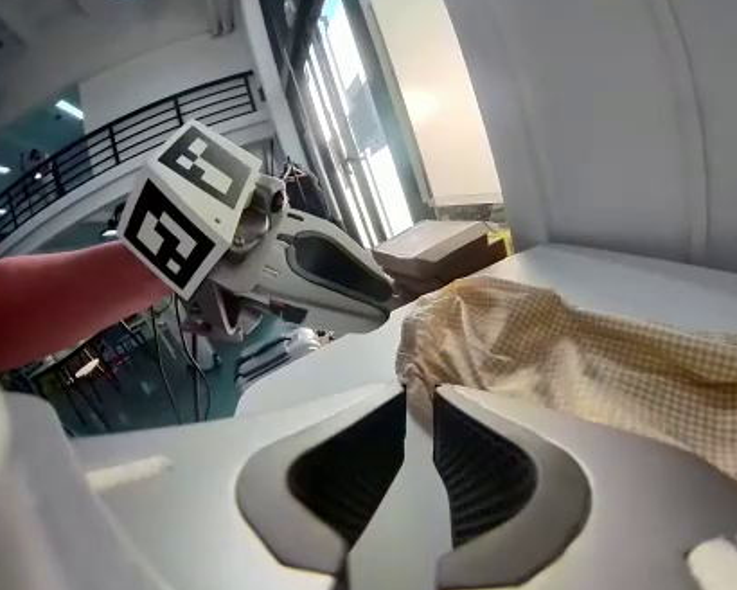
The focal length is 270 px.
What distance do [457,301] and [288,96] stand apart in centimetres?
401.5

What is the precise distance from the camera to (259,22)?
8.836ft

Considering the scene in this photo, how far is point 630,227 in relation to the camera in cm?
29.6

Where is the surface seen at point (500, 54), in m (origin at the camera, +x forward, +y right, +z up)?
(0.339, 0.225, 0.434)

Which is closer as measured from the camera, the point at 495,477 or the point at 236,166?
the point at 495,477

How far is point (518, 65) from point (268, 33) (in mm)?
4378

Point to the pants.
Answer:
(692, 380)

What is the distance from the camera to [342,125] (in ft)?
6.34

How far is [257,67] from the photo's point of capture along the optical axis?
297.7cm

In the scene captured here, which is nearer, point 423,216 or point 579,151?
point 579,151

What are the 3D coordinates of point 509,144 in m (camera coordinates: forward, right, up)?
(0.429, 0.268, 0.290)

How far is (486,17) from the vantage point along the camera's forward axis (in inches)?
12.33

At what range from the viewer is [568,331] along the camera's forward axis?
0.22 m

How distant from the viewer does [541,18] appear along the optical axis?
0.24 m

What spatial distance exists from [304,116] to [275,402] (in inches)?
128.13

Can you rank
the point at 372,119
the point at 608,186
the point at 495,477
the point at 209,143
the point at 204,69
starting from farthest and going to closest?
1. the point at 204,69
2. the point at 372,119
3. the point at 608,186
4. the point at 209,143
5. the point at 495,477

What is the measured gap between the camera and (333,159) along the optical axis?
2.43m

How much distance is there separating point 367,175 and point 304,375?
192.7 cm
